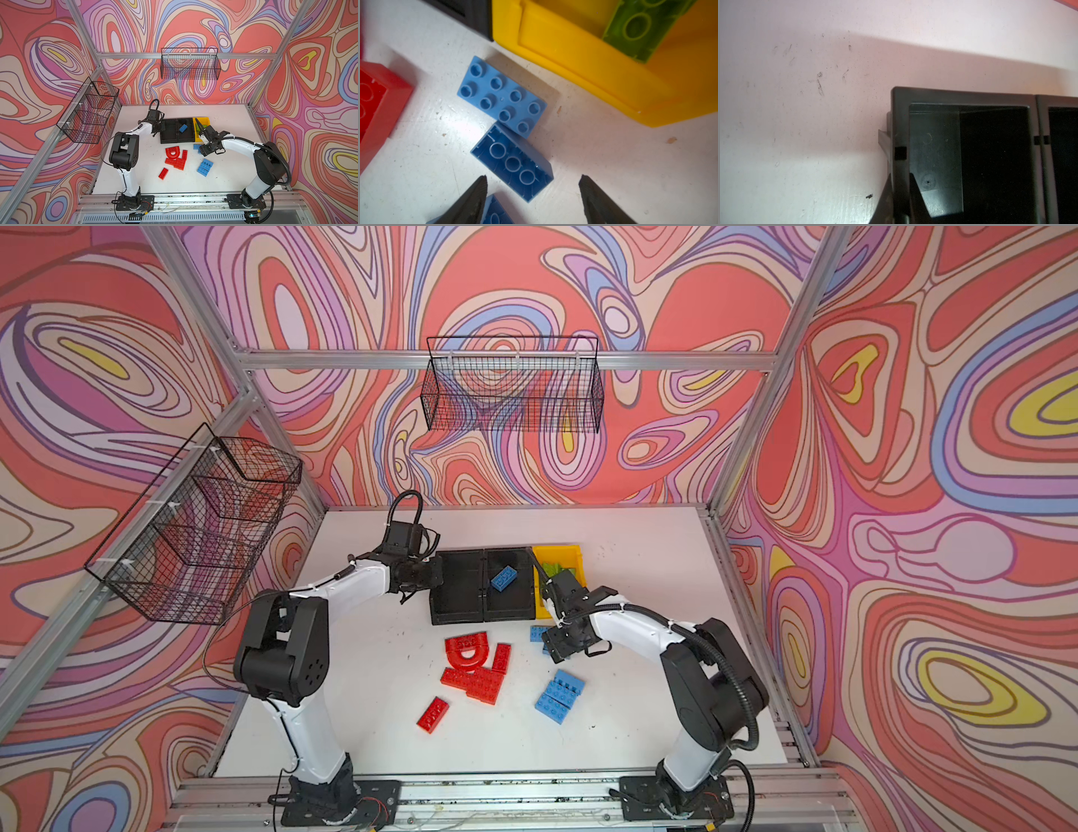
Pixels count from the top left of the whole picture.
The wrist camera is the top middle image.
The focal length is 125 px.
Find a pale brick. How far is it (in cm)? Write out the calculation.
Location: (502, 97)
Edges: (465, 74), (538, 121)
Apparent size = sqrt((538 - 465)**2 + (121 - 74)**2) = 87 px
Real size ~ 6.3 cm
Depth = focal length * real size / apparent size = 125 * 6.3 / 87 = 9.1 cm
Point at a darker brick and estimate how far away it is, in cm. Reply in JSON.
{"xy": [513, 164], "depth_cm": 10.7}
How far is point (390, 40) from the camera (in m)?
0.106
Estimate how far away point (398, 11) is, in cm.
10.2
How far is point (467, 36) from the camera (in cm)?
10.4
